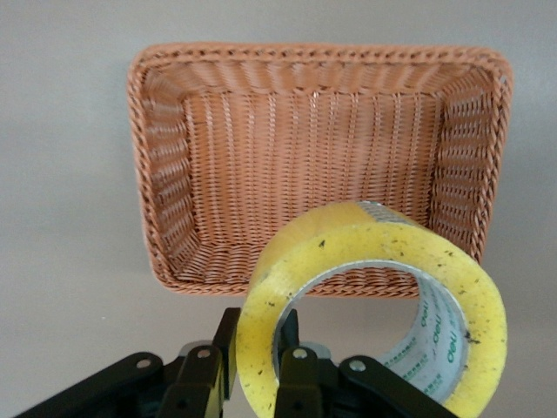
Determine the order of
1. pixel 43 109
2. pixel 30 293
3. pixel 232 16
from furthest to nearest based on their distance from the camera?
pixel 30 293
pixel 43 109
pixel 232 16

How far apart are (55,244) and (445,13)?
507 millimetres

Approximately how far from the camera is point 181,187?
37.3cm

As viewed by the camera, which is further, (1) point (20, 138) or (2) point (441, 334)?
(1) point (20, 138)

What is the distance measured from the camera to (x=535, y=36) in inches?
13.34

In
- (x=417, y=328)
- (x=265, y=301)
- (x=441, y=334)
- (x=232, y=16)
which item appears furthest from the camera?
(x=232, y=16)

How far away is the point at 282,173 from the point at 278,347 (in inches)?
10.45

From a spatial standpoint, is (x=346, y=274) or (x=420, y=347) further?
(x=346, y=274)

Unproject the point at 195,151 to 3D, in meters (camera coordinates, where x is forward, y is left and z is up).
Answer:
(0.373, 0.095, 0.068)

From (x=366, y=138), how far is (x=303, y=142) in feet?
0.227

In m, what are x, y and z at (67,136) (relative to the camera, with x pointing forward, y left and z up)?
(0.372, 0.238, 0.085)

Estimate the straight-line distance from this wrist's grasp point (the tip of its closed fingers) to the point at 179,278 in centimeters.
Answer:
22.3

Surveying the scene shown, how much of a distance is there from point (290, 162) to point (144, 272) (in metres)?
0.229

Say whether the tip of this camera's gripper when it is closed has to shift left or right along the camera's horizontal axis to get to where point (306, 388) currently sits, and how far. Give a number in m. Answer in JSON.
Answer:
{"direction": "right", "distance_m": 0.017}

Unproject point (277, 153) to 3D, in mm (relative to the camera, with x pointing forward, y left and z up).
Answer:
(374, 5, 65)

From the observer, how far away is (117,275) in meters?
0.425

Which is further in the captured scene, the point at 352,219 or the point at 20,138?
the point at 20,138

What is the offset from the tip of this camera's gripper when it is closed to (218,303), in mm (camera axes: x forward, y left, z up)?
(272, 71, -55)

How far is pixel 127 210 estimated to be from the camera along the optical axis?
1.306ft

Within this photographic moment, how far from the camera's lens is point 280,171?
38.0cm

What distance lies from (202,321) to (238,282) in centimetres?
12.1

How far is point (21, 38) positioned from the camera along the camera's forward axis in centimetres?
34.2

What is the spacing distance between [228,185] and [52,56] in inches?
8.82

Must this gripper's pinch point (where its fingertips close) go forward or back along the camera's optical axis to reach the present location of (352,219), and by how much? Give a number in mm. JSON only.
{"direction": "back", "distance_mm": 32}

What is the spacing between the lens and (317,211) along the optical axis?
16.6 centimetres

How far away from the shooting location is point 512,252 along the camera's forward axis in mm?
412

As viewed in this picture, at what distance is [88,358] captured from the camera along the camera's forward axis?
1.522 feet
